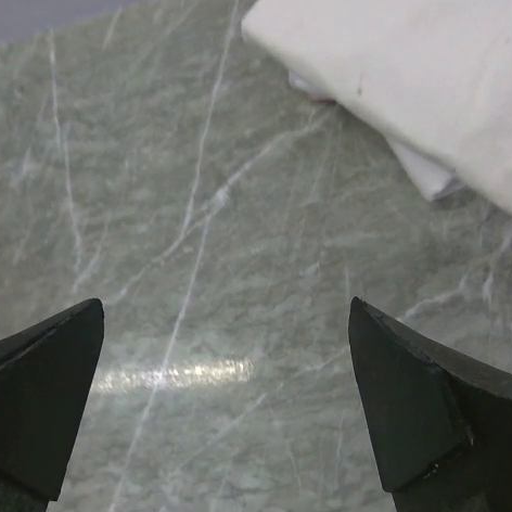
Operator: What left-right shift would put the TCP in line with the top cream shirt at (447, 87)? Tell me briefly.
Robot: 12.9 cm right, more or less.
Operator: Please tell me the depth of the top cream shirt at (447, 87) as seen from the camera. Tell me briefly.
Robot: Roughly 25.3 cm.
